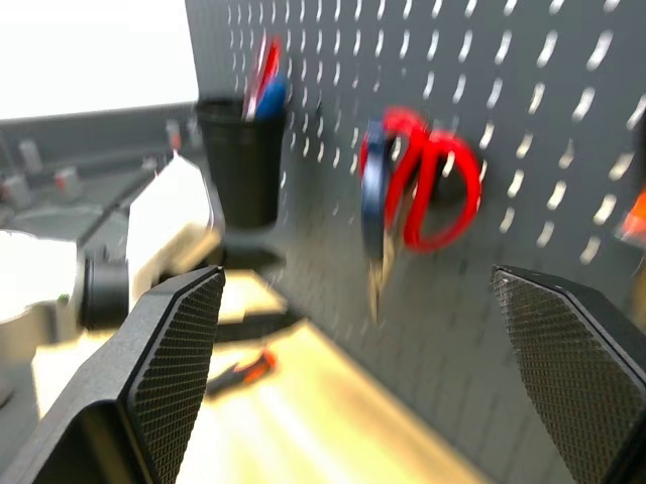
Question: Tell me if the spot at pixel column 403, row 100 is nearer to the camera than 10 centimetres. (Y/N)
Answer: N

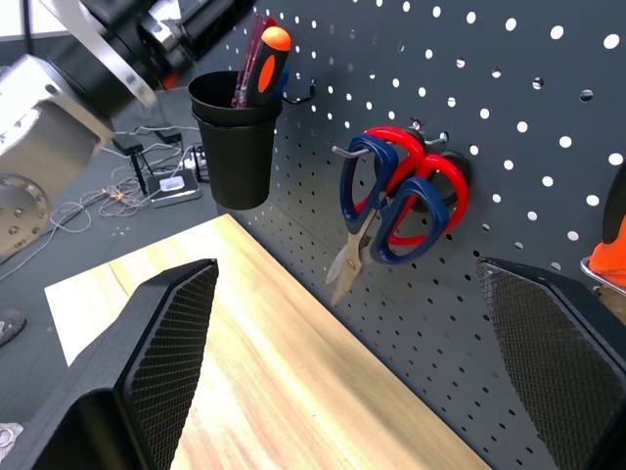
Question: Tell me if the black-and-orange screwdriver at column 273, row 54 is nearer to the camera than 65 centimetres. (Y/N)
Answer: Y

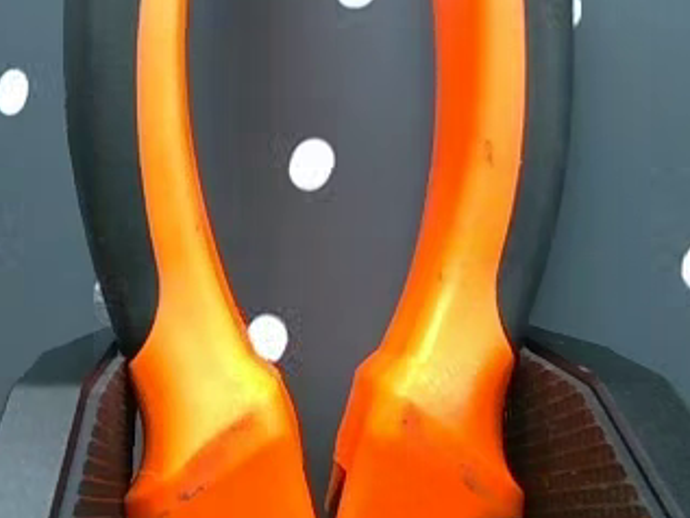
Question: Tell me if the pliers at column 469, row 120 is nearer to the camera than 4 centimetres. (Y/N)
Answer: N

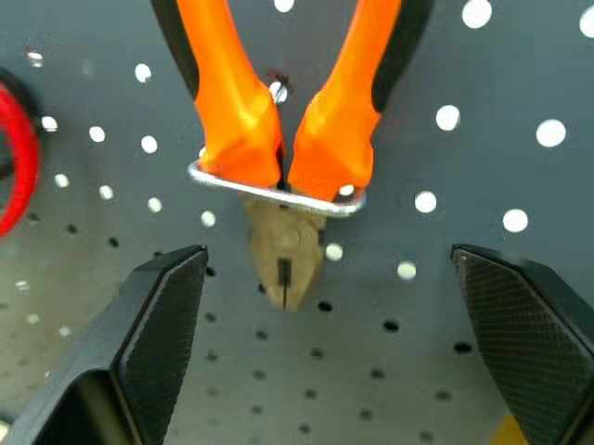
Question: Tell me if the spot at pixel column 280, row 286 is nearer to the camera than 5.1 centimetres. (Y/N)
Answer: N

